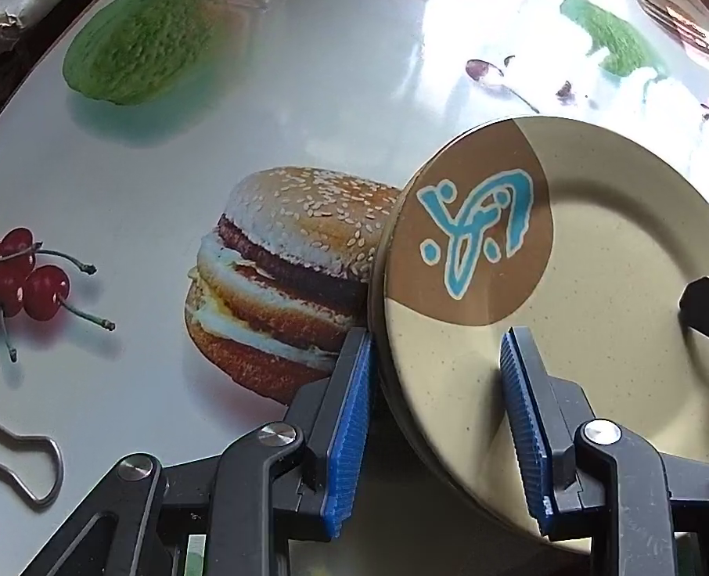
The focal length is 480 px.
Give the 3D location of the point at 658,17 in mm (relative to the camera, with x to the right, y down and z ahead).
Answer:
(236, -211, 279)

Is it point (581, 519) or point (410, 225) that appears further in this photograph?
point (410, 225)

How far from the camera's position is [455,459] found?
0.343 ft

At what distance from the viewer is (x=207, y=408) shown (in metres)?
0.131

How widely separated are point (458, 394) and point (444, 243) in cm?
4.1

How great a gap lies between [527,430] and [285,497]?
0.046 m

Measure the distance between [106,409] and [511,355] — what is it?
0.368 feet

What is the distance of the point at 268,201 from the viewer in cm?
15.8

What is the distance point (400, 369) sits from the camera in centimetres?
11.2

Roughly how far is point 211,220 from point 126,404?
0.212ft

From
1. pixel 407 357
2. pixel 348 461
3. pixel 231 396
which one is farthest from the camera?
pixel 231 396

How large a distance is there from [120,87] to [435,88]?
13.4 centimetres

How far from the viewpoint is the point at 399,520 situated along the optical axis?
0.418 ft

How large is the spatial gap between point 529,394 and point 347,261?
3.15 inches

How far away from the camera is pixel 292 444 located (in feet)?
0.273

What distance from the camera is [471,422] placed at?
111 mm

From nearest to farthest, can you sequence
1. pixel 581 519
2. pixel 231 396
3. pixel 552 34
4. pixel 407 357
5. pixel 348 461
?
pixel 581 519 → pixel 348 461 → pixel 407 357 → pixel 231 396 → pixel 552 34

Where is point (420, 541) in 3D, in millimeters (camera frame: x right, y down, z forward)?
(16, 75, 126)

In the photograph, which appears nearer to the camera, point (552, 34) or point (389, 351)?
point (389, 351)

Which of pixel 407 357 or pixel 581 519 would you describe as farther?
pixel 407 357

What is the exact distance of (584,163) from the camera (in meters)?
0.150

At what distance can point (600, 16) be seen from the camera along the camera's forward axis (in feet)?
0.830

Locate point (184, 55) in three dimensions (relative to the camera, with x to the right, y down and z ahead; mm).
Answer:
(-75, -93, 175)
